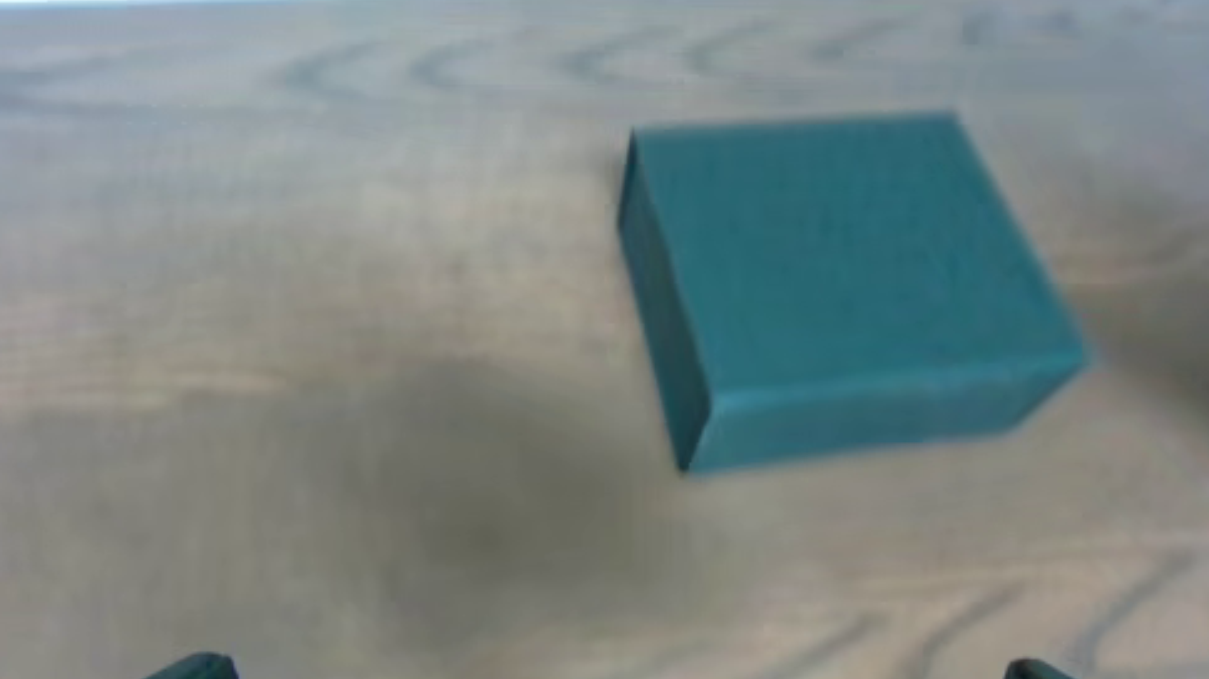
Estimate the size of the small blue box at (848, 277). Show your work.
Actual span ≈ 21.4 cm
Edge pixels: (637, 305), (1032, 253)
Apparent span = √((1032 − 637)² + (305 − 253)²) = 398 px
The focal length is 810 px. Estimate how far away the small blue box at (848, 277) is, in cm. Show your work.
Distance = focal length × actual span ÷ apparent span = 810 × 21.4 ÷ 398 = 43.6 cm
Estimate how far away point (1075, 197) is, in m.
0.578
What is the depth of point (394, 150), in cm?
53.0
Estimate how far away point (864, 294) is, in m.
0.406
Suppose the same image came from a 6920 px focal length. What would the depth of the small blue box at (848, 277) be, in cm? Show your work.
Distance = focal length × actual span ÷ apparent span = 6920 × 21.4 ÷ 398 = 372.1 cm
